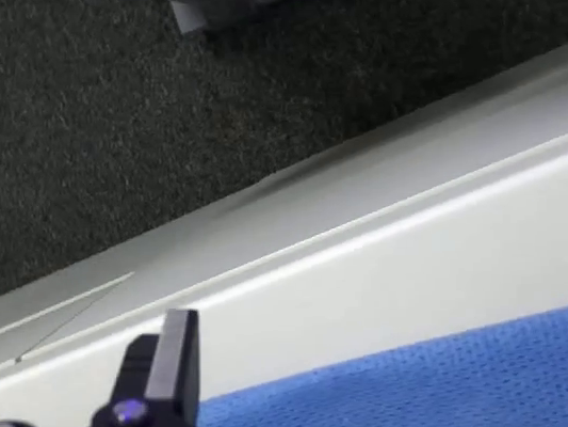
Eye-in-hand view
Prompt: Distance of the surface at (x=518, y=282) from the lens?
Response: 287 millimeters

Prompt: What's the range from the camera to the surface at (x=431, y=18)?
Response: 1109 millimeters

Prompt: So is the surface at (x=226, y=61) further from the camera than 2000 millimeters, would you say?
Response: No

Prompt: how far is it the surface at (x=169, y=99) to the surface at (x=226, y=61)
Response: 106 millimeters

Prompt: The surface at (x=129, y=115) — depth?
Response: 1218 millimeters

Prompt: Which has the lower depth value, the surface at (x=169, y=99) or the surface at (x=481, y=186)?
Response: The surface at (x=481, y=186)

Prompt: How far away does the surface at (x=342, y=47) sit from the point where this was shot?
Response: 1138 millimeters

